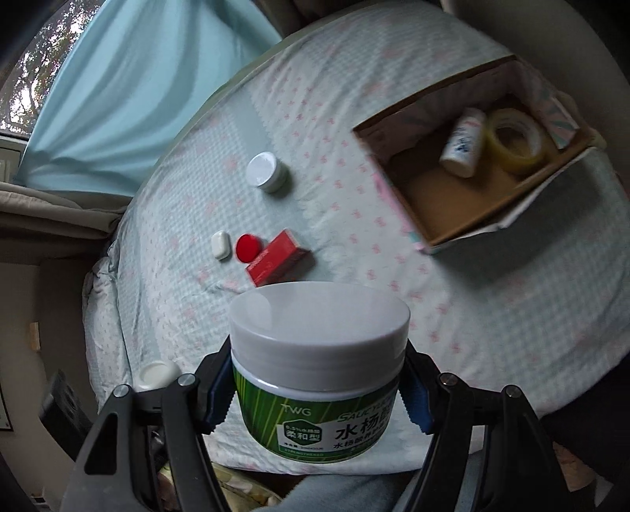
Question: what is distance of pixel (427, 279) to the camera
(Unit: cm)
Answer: About 30.5 cm from the camera.

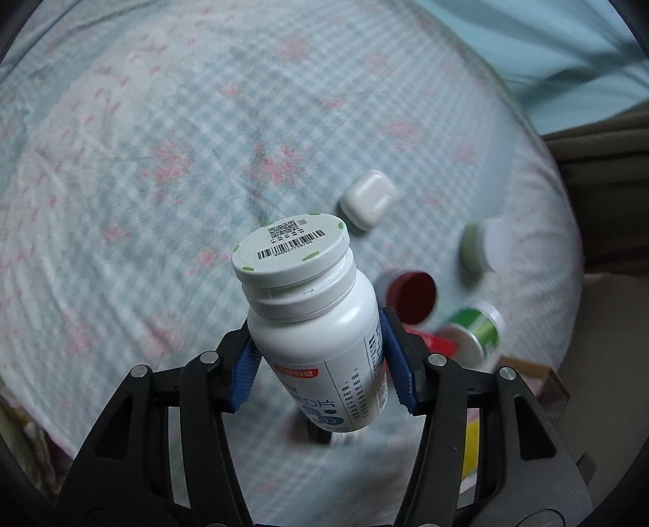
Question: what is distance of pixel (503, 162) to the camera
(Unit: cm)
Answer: About 33.2 cm from the camera.

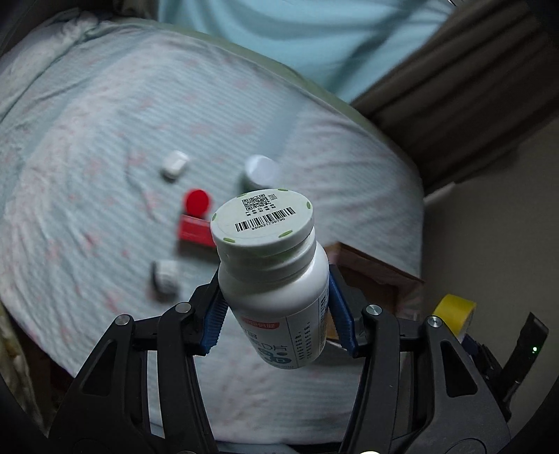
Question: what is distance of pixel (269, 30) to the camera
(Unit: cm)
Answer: About 67.2 cm from the camera.

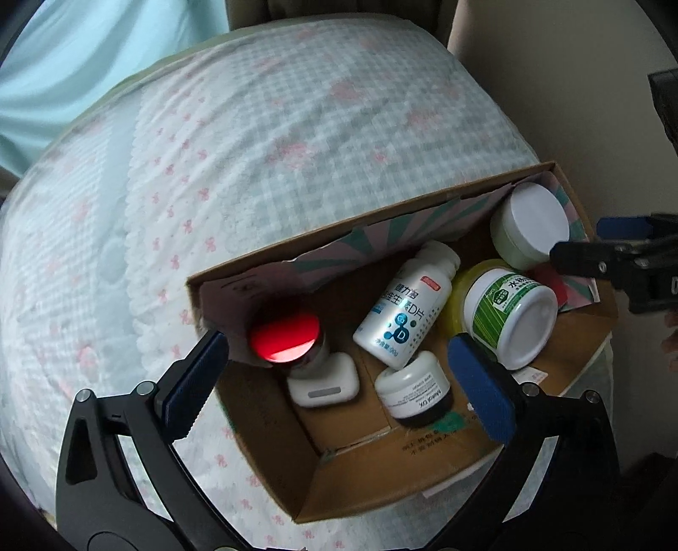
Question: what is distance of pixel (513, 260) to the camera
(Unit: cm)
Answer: About 18.4 cm from the camera.

